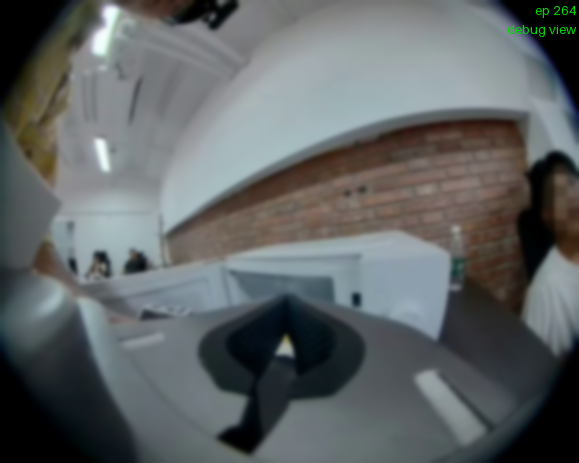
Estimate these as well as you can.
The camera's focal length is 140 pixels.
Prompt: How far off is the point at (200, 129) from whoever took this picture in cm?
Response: 129.9 centimeters

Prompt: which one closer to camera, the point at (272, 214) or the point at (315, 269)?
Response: the point at (315, 269)

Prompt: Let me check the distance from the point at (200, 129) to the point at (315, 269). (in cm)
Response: 205.9 centimeters

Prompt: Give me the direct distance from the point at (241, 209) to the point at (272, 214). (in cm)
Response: 32.9 centimeters

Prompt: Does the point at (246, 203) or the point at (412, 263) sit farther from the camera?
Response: the point at (246, 203)

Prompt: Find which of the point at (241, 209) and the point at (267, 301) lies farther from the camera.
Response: the point at (241, 209)

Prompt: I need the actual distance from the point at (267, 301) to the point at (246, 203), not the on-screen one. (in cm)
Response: 101.0 centimeters

